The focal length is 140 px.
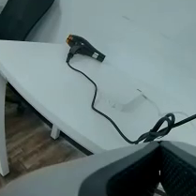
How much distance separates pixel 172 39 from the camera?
671 millimetres

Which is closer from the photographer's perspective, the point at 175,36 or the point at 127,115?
the point at 127,115

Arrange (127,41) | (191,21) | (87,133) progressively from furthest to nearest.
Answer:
(127,41), (191,21), (87,133)

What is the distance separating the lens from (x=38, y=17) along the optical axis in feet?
3.218

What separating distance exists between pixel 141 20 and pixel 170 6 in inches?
7.48

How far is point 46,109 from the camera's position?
37.6 cm

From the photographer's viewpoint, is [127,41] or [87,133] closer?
[87,133]

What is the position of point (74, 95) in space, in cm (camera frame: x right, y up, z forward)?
(-7.1, 0.8, 46.4)

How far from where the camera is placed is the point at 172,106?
0.662 metres

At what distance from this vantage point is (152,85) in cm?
80.5

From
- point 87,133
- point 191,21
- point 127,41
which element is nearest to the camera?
point 87,133

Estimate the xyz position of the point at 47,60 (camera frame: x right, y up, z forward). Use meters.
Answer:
(-0.212, 0.145, 0.607)

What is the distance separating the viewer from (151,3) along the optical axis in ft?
2.221

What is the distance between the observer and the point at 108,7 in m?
0.824

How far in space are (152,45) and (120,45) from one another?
0.202m

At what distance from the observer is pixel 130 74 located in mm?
855

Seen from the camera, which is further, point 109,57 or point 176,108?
point 109,57

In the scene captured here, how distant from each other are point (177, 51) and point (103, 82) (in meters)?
0.453

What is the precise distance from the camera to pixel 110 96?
535 mm

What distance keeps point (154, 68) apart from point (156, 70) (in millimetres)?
20

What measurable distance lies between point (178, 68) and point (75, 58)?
569mm

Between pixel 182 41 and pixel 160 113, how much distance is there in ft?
1.452

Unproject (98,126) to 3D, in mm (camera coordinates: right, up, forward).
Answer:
(-1, -71, 378)
